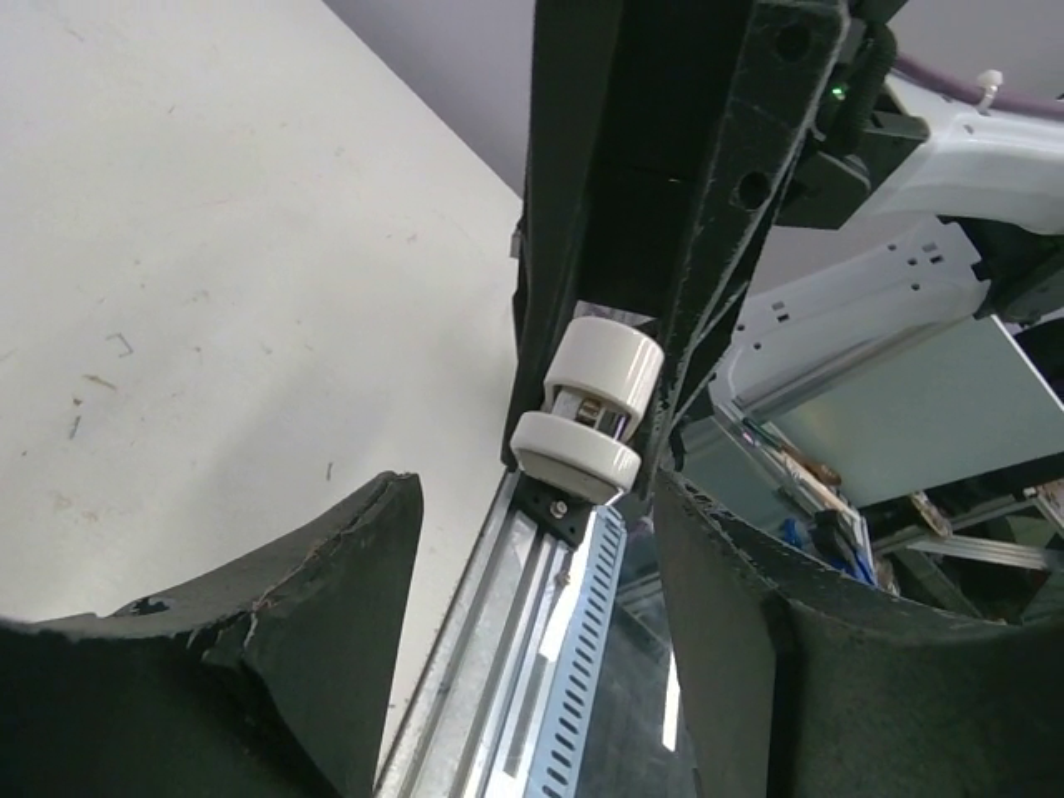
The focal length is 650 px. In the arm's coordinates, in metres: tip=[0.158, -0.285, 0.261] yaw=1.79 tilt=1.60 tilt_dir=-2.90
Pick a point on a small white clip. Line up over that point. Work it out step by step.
Small white clip: at (991, 78)
Going straight down, the gripper lands at: (533, 484)
Error right in the image ≈ 0.172 m
Error up in the image ≈ 0.243 m
Image right, in the arm's axes = (cos(yaw), sin(yaw)) = (cos(1.79), sin(1.79)) = (-0.217, 0.976)
Image up, in the arm's axes = (-sin(yaw), cos(yaw)) = (-0.976, -0.217)
Move = error right × image right + error up × image up = 0.172 × (-0.217, 0.976) + 0.243 × (-0.976, -0.217) = (-0.274, 0.115) m
New position = tip + move = (0.158, -0.285) + (-0.274, 0.115) = (-0.116, -0.170) m
Length of the move = √((-0.274)² + 0.115²) = 0.297 m
Lined up before the move (within 0.02 m)? 0.297 ≥ 0.02, so no
